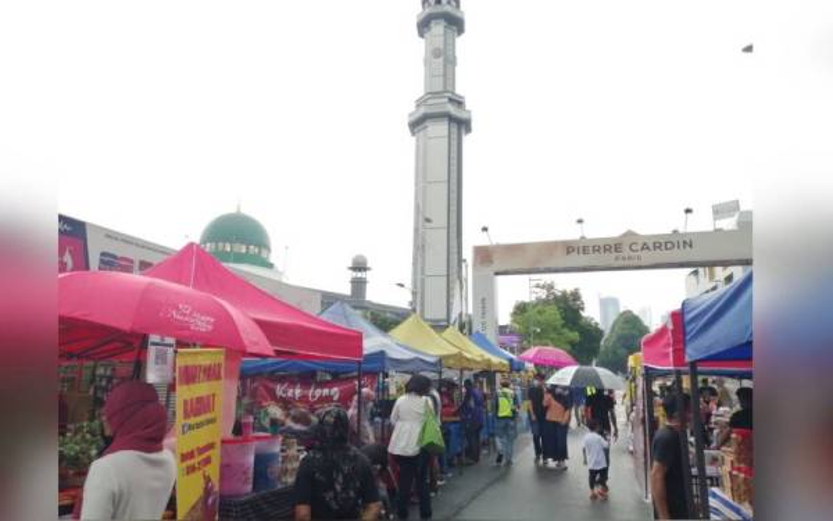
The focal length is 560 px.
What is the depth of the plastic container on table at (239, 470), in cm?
370.5
